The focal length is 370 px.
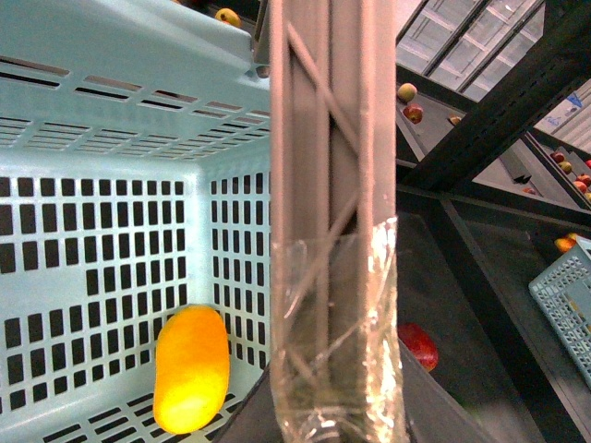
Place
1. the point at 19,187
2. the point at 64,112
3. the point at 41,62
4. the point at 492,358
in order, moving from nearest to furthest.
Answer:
the point at 41,62 → the point at 64,112 → the point at 19,187 → the point at 492,358

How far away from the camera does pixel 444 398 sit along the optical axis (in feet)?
0.22

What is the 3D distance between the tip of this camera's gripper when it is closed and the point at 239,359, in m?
0.27

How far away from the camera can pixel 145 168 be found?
0.32 meters

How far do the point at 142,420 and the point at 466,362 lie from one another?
0.67 meters

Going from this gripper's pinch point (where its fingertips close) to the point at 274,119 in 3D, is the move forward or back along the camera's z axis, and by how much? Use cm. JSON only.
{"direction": "back", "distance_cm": 3.1}

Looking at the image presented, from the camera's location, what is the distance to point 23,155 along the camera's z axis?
254 mm

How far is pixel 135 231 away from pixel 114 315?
0.240ft

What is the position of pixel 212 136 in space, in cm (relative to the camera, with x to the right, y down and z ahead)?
(-5.7, -6.2, 25.2)

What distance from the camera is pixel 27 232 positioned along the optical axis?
0.26m

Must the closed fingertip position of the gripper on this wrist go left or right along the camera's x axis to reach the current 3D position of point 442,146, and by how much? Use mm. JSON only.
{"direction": "right", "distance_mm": 350}

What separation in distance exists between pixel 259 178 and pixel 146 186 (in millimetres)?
101

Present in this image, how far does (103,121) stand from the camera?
0.20 metres

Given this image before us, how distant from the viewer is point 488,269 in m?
0.88

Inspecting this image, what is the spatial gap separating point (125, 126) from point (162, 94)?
0.217 feet

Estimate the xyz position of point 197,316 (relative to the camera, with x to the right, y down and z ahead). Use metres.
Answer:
(-0.087, 0.079, 0.324)

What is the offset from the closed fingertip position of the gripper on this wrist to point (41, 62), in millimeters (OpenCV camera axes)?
(-96, -77, 23)

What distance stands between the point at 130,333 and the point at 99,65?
25.5cm

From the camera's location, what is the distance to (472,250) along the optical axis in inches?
35.23

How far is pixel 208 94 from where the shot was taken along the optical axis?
16.6 centimetres

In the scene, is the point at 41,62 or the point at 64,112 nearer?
the point at 41,62

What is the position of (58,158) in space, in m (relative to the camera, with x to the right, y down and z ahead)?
(-0.175, -0.050, 0.270)

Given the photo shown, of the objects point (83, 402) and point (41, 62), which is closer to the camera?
point (41, 62)

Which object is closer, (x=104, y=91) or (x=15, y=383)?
(x=104, y=91)

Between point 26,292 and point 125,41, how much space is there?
0.23 meters

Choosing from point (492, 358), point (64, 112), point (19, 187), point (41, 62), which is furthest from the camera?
point (492, 358)

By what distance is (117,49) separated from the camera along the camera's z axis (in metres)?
0.12
